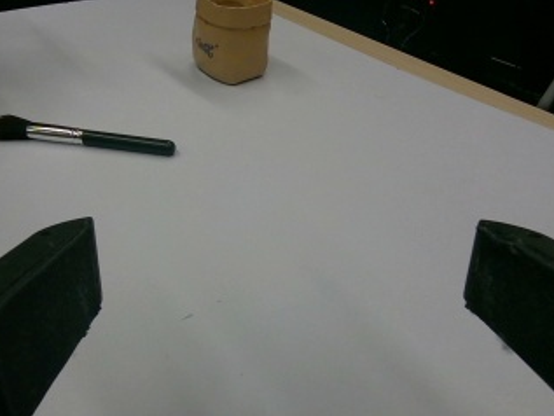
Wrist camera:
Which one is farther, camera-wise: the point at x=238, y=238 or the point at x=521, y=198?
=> the point at x=521, y=198
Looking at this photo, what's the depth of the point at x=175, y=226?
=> roughly 24.5 cm
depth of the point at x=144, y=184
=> roughly 27.1 cm
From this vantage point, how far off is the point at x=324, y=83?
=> roughly 41.5 cm
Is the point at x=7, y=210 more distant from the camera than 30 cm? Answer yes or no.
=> no
